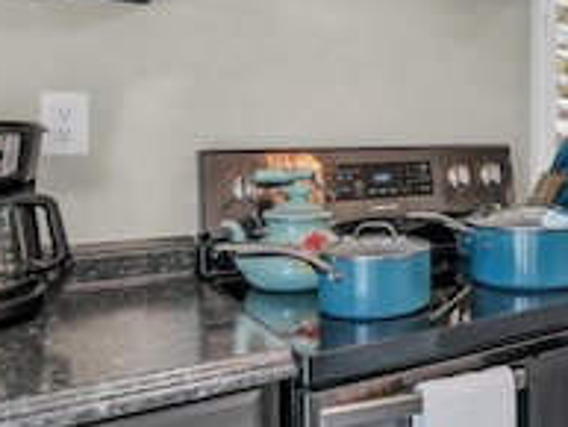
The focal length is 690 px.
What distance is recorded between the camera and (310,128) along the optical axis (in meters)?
1.71

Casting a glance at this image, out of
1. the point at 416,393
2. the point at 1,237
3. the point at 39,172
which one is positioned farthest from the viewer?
the point at 39,172

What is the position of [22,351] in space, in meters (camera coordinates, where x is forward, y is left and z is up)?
(1.14, 0.33, -0.18)

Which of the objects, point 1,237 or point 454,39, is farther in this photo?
point 454,39

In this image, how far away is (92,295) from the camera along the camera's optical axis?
1.51 metres

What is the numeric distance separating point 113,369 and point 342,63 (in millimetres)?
967

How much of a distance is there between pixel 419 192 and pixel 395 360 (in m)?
0.76

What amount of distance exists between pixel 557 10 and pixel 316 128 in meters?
0.81

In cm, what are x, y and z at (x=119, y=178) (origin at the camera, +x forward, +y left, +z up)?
(160, 31, 8)

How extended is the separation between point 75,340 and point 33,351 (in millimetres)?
64

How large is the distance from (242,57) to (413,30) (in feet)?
1.49

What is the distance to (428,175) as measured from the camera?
1.75 metres

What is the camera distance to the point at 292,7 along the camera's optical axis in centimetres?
167

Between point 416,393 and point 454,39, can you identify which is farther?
point 454,39

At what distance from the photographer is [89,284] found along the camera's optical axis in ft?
5.16

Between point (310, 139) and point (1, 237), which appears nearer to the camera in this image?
point (1, 237)

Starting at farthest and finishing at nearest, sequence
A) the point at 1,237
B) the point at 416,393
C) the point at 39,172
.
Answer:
the point at 39,172, the point at 1,237, the point at 416,393

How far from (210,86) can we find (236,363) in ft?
2.58

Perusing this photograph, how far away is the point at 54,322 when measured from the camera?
1.30 meters

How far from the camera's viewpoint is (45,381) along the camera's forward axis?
100 centimetres

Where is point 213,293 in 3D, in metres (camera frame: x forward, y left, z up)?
(1.46, 0.11, -0.15)

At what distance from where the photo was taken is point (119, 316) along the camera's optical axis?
1321 mm

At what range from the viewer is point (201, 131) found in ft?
5.36
